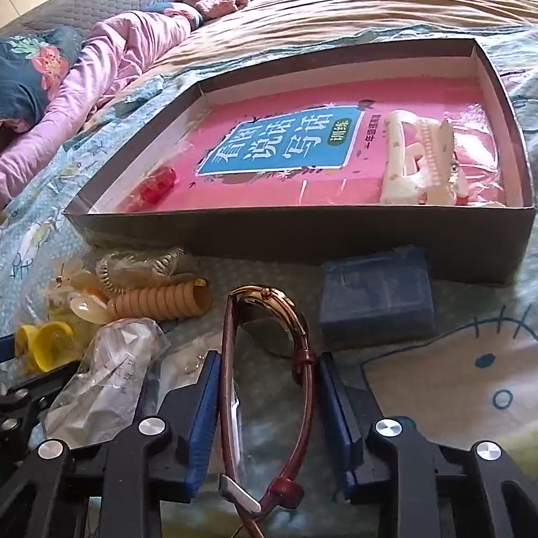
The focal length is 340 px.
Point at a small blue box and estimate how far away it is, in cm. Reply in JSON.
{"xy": [376, 299], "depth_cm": 11.5}
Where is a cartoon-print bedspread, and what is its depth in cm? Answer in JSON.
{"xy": [527, 340], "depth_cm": 9.5}
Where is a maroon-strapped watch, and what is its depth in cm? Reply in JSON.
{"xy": [245, 302], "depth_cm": 13.6}
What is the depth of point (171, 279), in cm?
17.0
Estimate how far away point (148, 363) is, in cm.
14.6
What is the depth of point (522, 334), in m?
0.10
